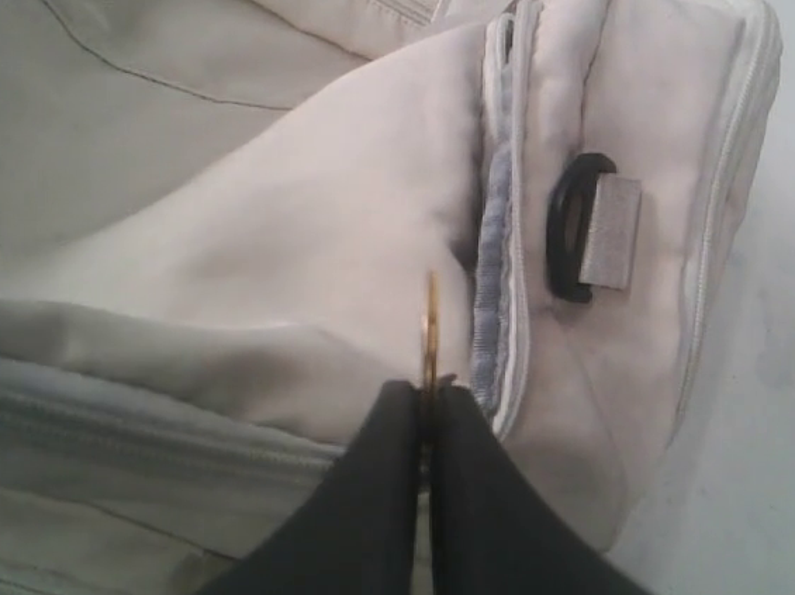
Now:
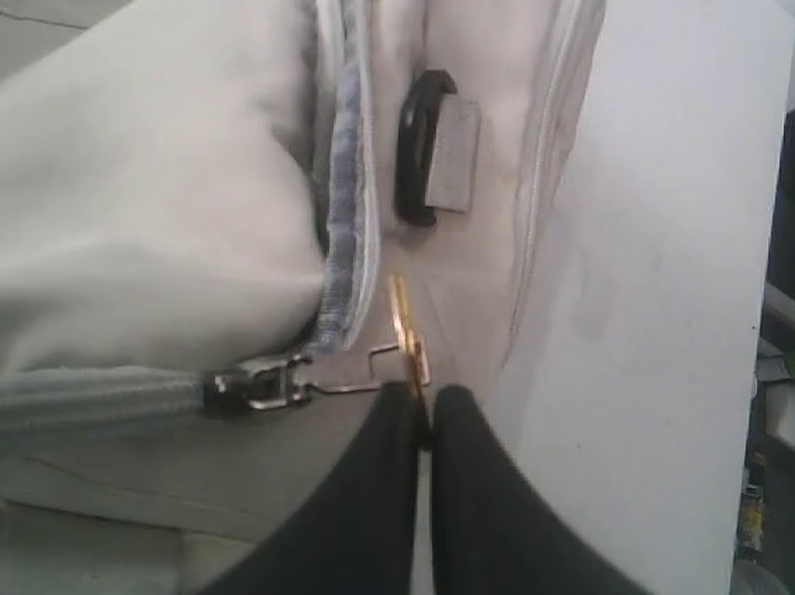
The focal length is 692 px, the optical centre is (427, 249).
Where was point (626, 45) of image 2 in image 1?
out of view
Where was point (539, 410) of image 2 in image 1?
[735, 467]
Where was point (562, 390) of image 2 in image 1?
[759, 447]
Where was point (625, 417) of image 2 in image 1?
out of view
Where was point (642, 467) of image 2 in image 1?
out of view
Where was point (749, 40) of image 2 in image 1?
out of view
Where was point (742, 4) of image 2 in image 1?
out of view
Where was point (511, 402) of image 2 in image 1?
[703, 458]
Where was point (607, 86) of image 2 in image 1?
out of view
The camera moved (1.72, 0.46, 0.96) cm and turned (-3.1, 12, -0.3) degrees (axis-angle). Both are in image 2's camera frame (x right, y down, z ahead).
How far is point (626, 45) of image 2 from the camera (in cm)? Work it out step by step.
In image 1: out of view, so can't triangulate
Estimated depth ≈ 52.0 cm
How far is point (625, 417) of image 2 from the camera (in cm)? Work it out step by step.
In image 1: out of view, so can't triangulate
Estimated depth ≈ 40.1 cm
